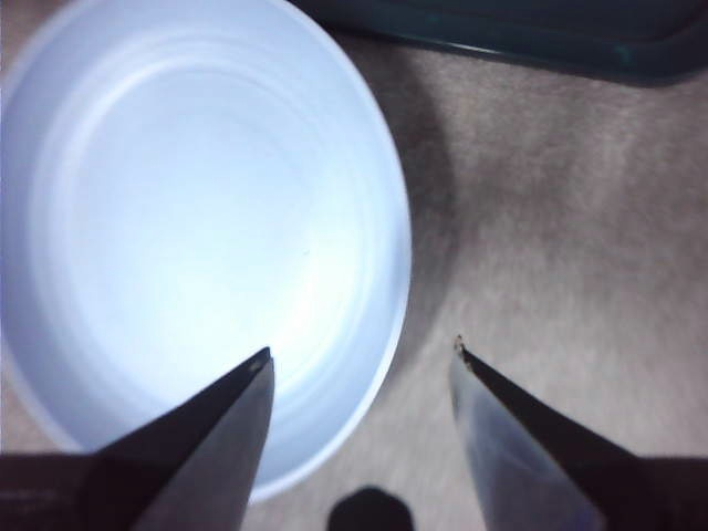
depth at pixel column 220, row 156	20 centimetres
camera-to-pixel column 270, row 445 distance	20 centimetres
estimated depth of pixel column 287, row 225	20 centimetres
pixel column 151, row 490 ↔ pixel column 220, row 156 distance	16 centimetres
